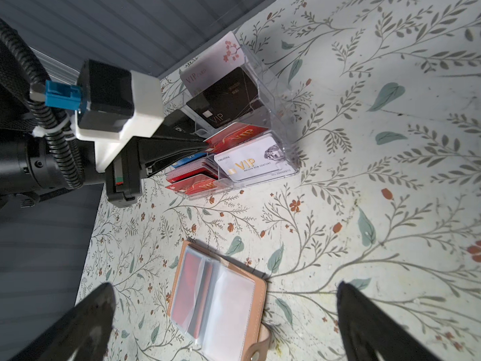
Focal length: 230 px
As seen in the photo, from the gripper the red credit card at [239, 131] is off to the right.
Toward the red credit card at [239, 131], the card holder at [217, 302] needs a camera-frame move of 0.026 meters to the right, 0.193 meters up and 0.012 meters back.
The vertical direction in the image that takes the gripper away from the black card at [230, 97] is down.
